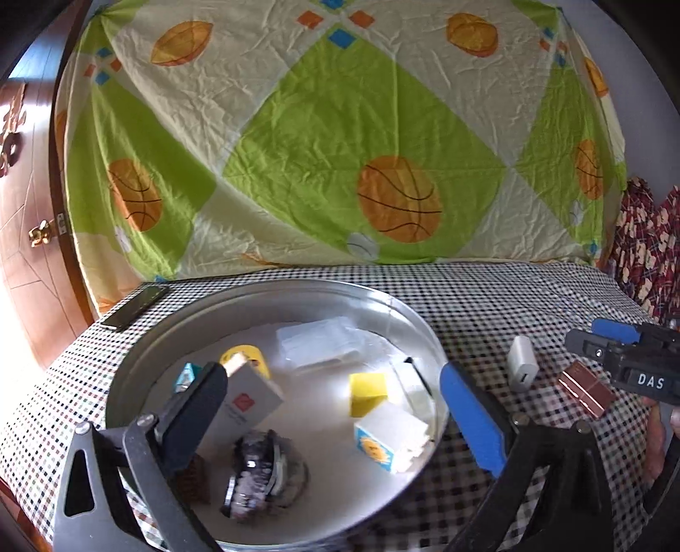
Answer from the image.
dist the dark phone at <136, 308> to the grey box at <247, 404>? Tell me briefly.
Looks like 38.3cm.
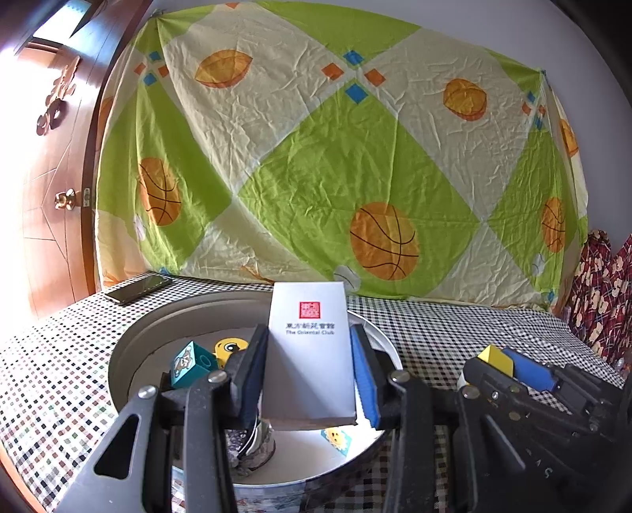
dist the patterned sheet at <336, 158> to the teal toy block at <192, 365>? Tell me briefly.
Looks like 41.9cm.
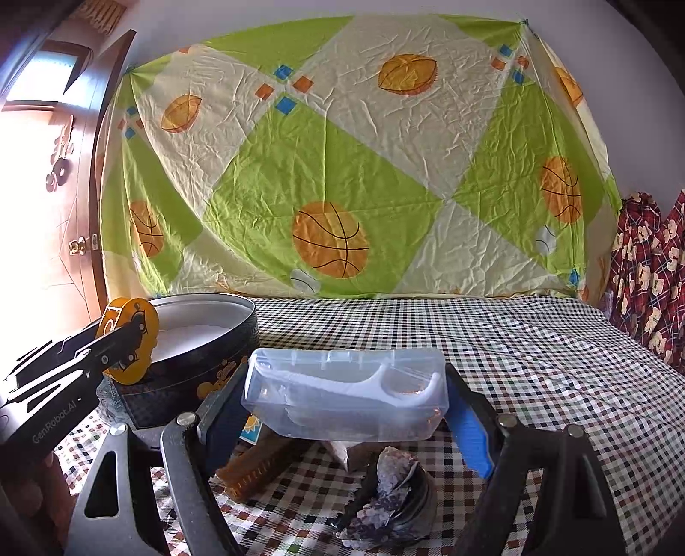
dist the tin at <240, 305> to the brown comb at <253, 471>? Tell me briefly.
Looks like 27.5cm.
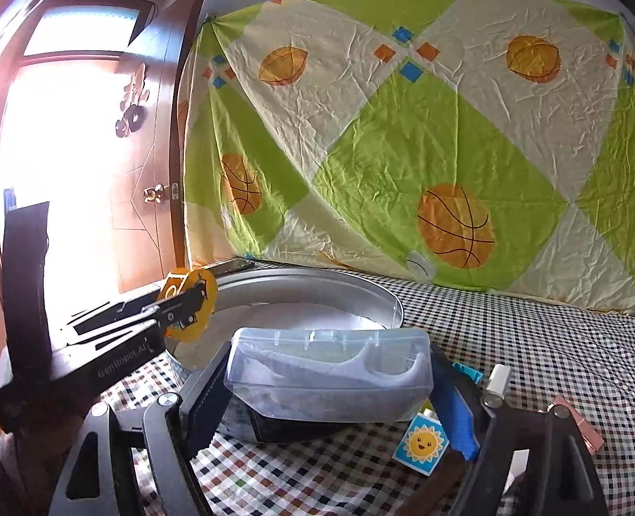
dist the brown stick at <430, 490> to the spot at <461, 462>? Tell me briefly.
Looks like 3.3cm.
